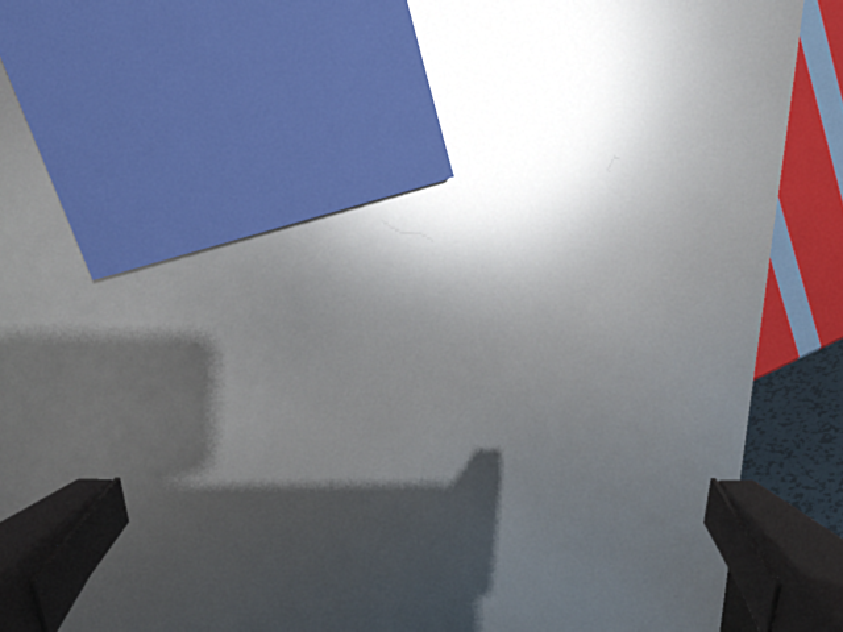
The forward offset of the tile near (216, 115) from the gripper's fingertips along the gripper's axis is 3.8 inches.
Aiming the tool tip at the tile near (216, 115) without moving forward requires 2.4 inches to the left and 2.3 inches up.
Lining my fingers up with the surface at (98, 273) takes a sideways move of 3.8 inches to the left.
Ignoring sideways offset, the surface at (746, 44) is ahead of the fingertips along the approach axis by 5.3 inches.
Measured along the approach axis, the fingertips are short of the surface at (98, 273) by 3.3 inches.
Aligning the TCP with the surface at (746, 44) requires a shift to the right.
